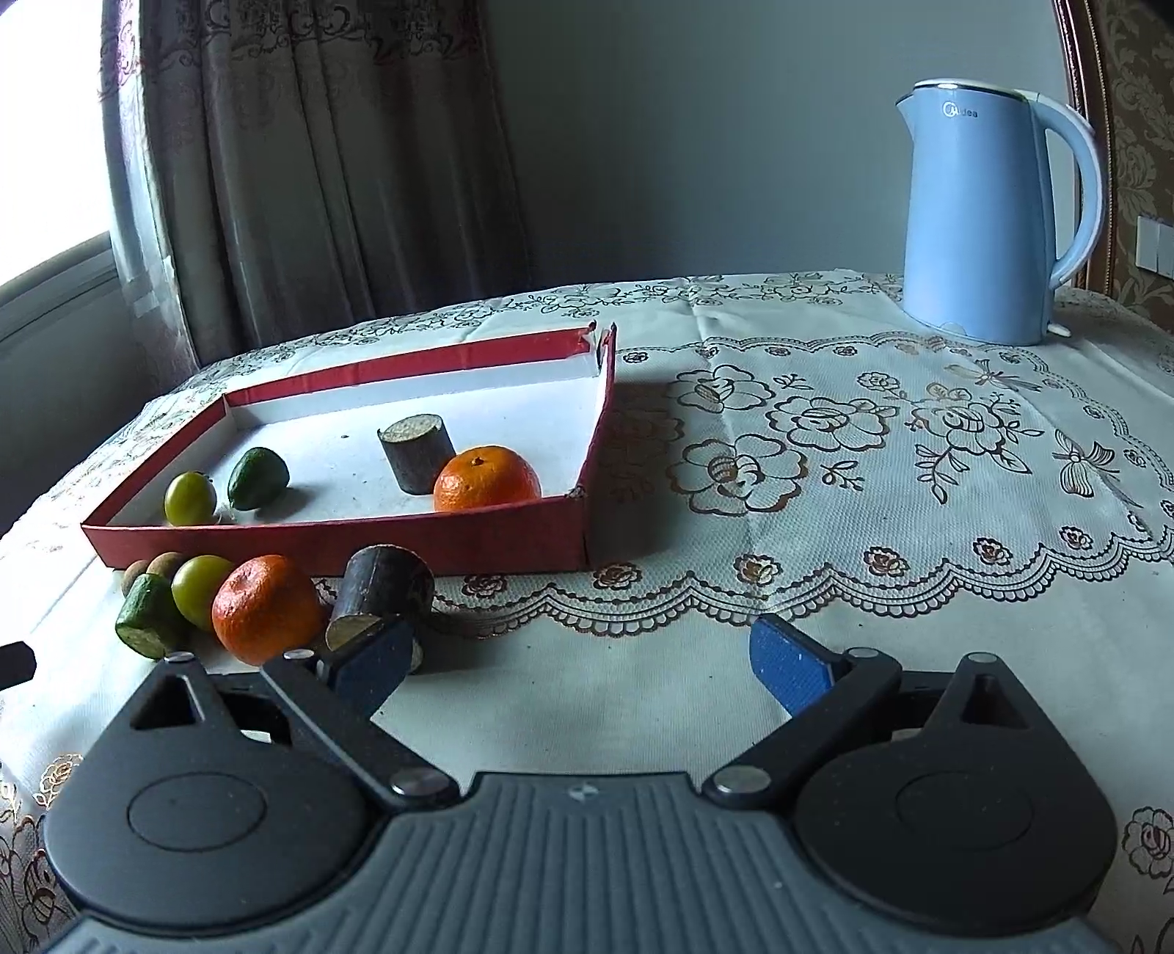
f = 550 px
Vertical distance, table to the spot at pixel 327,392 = 1.9 cm
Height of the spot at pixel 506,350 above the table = 2.7 cm
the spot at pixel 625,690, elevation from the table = 0.0 cm
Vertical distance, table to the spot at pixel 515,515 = 2.9 cm
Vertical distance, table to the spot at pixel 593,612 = 0.0 cm
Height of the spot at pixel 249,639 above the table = 1.9 cm
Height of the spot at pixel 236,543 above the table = 2.6 cm
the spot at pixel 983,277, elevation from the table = 5.2 cm
